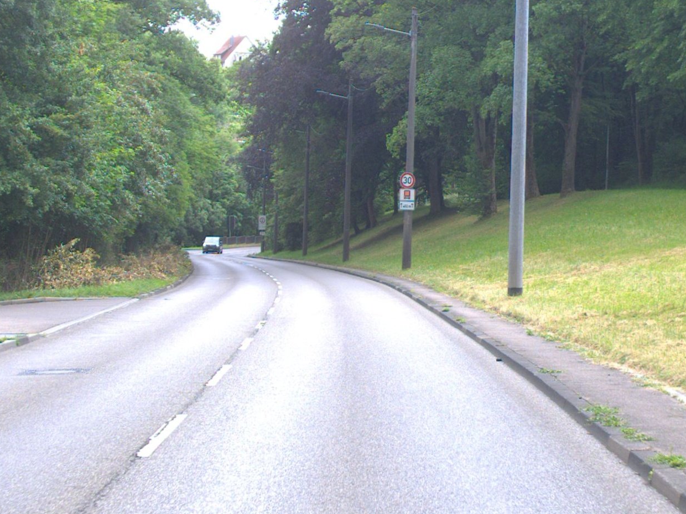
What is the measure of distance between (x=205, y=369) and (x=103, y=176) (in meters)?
27.8

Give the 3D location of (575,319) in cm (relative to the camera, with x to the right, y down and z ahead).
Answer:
(362, 96, 2945)

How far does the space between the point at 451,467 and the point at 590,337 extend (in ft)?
43.0

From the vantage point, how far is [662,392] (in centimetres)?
1726

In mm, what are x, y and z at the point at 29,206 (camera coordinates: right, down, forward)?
(-8006, -1263, 48775)

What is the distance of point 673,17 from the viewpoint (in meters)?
76.0

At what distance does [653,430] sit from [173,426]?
12.7ft

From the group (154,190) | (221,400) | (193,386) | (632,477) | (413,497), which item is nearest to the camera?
(413,497)

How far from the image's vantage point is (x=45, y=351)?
25773 mm

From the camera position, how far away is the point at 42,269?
54.5m

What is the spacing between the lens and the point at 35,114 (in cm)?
4518

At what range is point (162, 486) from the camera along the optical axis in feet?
38.4

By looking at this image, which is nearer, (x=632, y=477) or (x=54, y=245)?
(x=632, y=477)

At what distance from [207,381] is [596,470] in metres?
7.99

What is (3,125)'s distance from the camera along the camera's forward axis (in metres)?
45.2

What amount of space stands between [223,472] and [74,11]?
35.6 meters

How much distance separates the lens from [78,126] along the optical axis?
46.2 meters

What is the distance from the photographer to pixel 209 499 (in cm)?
1116

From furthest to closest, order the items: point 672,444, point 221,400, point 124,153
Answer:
point 124,153 > point 221,400 > point 672,444

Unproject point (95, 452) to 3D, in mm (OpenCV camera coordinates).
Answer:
(-1753, 1383, 13487)

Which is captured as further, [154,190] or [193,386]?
[154,190]

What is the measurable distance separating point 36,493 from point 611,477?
11.9 feet

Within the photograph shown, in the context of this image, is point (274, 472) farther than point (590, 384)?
No
